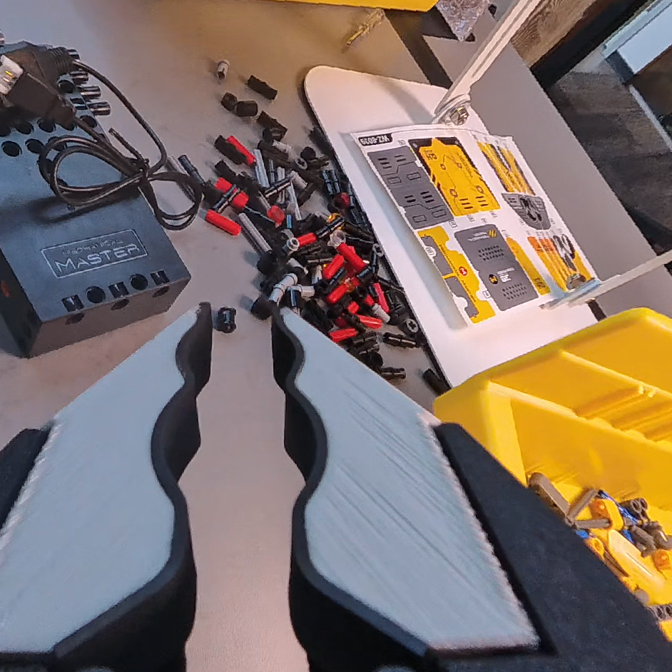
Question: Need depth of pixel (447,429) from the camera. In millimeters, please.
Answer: 99 mm

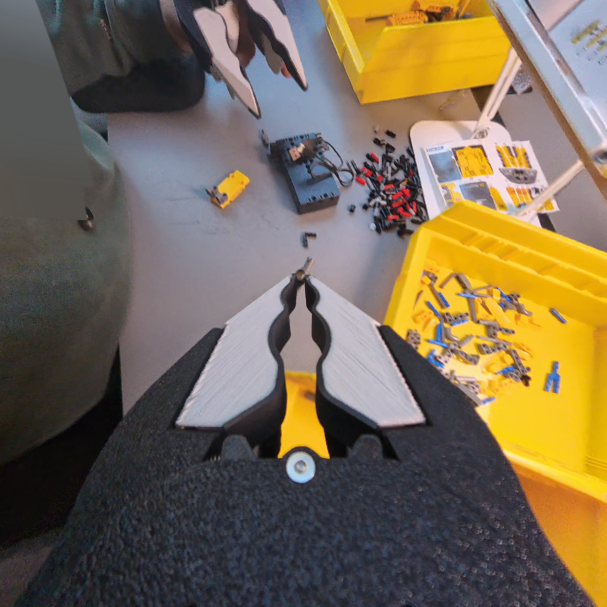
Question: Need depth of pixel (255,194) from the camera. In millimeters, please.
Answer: 352 mm

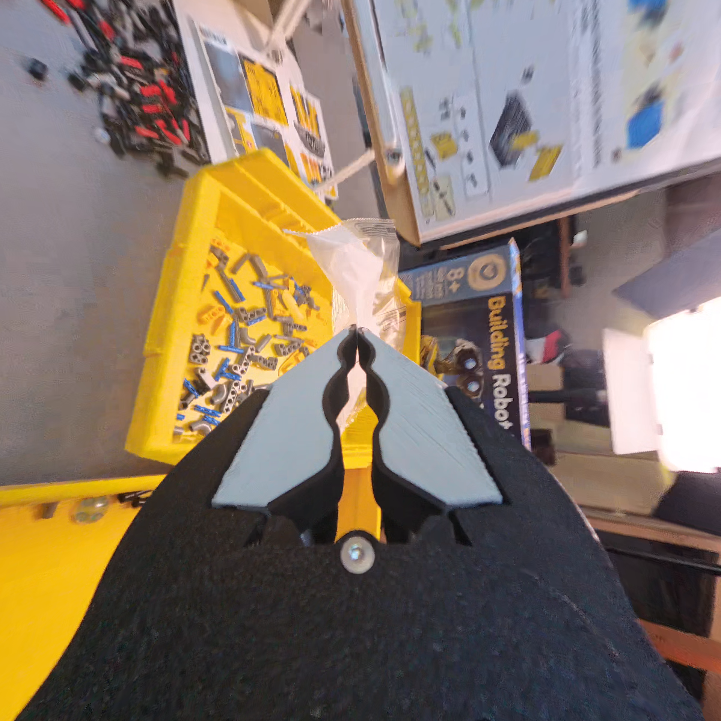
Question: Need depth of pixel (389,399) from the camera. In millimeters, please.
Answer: 93 mm

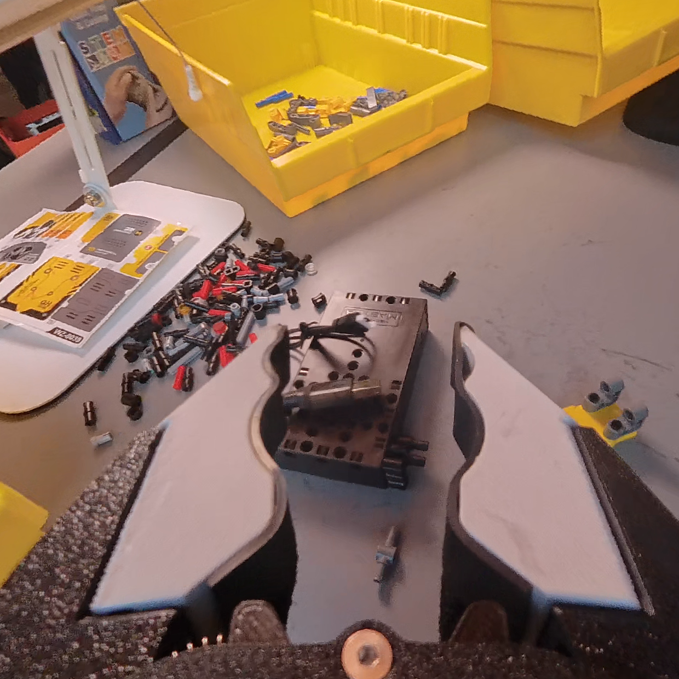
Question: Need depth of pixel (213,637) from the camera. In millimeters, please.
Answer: 64 mm

